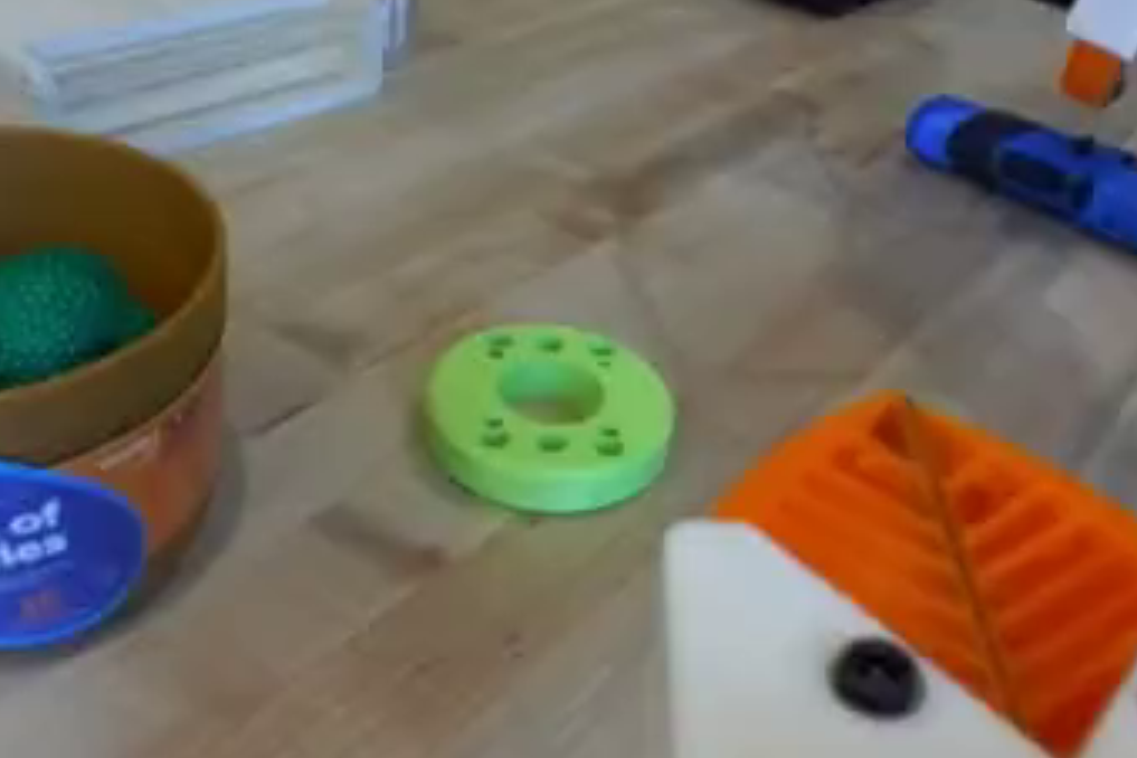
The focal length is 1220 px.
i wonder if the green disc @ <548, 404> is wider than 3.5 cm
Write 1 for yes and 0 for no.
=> 1
